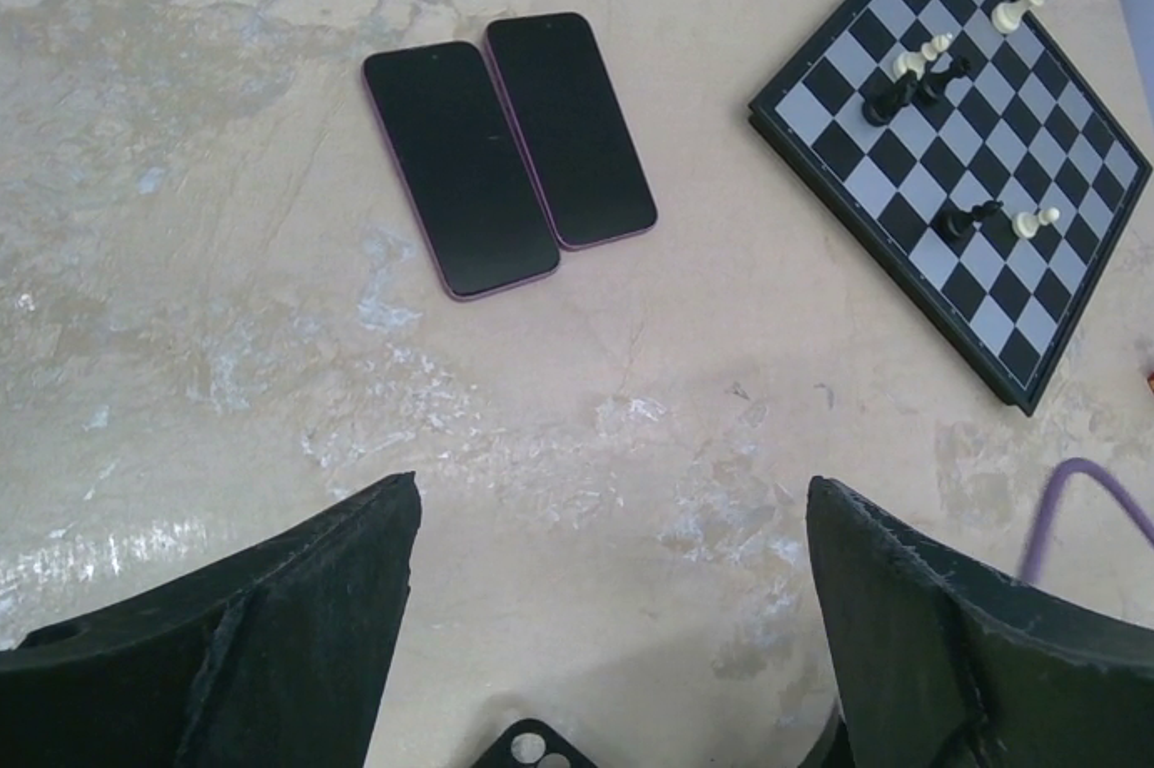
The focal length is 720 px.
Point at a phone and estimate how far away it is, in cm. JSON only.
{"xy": [465, 174], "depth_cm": 40.7}
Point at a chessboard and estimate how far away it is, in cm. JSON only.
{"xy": [1021, 142], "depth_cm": 59.1}
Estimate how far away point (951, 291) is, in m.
0.53
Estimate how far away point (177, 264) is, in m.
0.35
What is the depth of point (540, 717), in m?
0.38
